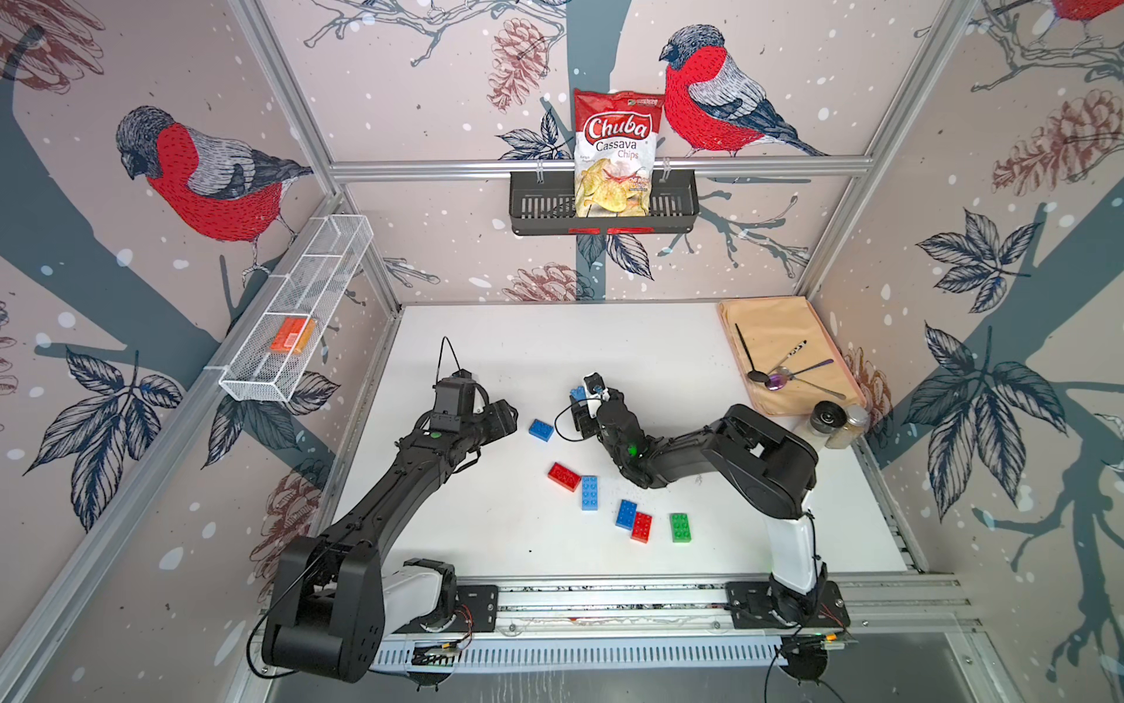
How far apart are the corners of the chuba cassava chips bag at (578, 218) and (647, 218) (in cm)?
14.9
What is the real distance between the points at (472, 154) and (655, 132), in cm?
40.2
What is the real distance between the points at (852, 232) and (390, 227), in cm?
115.5
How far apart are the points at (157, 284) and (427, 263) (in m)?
0.64
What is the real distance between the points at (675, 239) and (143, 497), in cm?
111.6
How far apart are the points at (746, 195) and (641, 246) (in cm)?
28.7
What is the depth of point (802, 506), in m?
0.55
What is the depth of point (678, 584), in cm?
78.1
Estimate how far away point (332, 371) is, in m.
0.99
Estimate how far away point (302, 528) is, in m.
0.87
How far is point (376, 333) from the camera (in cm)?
120.6
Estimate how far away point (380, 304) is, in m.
1.23
